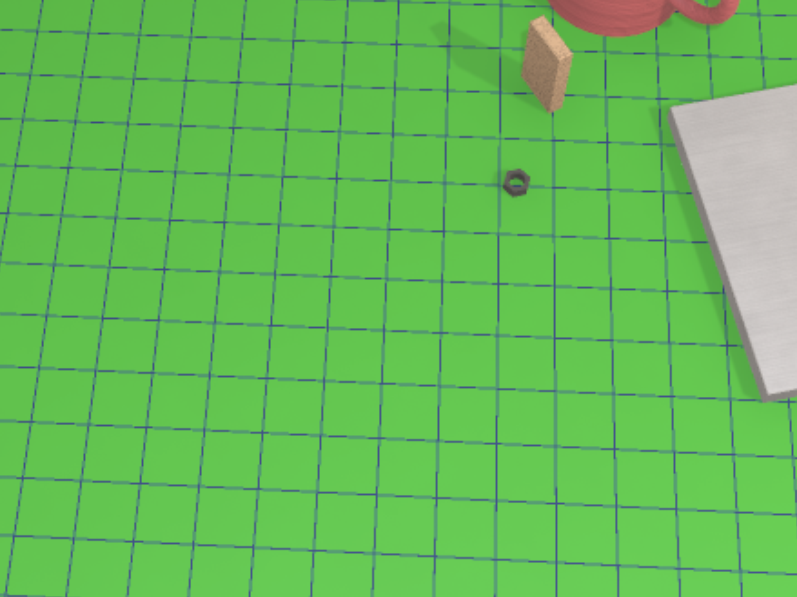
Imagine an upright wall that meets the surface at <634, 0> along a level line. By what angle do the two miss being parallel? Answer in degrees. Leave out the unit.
0
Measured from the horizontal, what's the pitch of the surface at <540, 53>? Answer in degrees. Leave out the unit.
89
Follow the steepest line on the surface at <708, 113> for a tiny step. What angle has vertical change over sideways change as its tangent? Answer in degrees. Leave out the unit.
0
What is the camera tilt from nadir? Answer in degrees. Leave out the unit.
24
